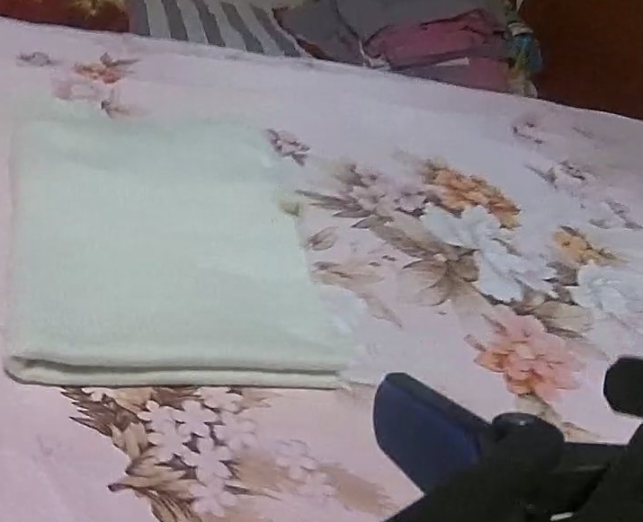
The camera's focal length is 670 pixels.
Could you check which is nearer to the camera, the spot at pixel (449, 286) or the spot at pixel (342, 391)? Answer: the spot at pixel (342, 391)
Estimate the camera's range to the spot at pixel (441, 321). I need it in inches. Answer: 17.4in
Note to self: check how much farther the spot at pixel (432, 70) is from the camera than the spot at pixel (409, 255). I need it in inches. Answer: 44.4in
How far are the spot at pixel (432, 70) and the spot at pixel (342, 391) from each other (inches)? Answer: 56.2in
I'd like the distance from the camera to the spot at pixel (553, 490). I need it in inches. Answer: 3.5in
